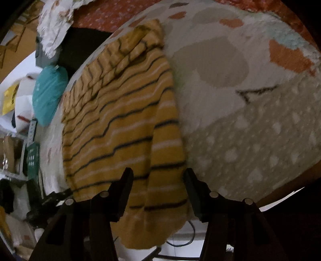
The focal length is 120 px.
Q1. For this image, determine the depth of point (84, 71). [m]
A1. around 0.280 m

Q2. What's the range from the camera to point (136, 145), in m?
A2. around 0.154 m

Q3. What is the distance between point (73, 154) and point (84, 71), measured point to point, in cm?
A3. around 24.1 cm

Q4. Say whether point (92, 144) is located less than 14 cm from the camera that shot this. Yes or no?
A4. no

